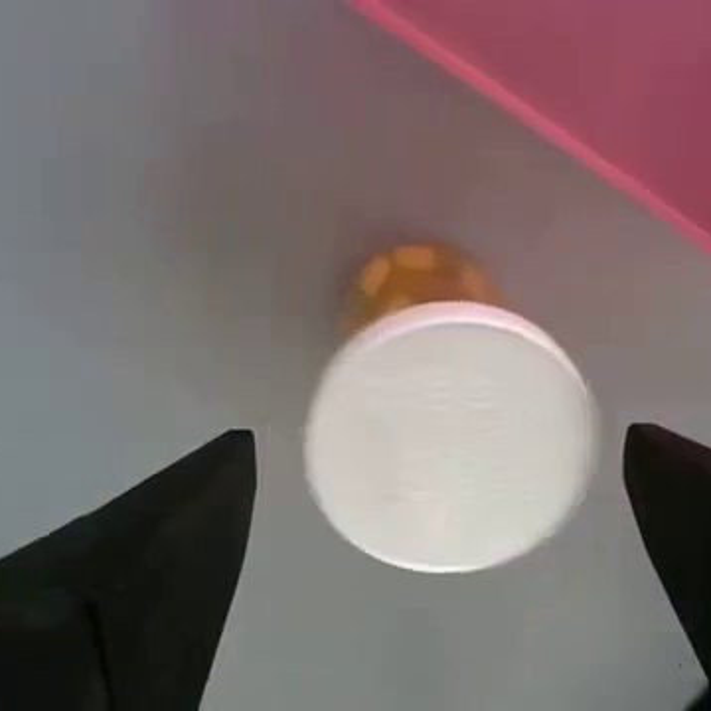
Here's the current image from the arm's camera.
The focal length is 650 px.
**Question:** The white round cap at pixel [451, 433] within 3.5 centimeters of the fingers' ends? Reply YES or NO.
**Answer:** YES

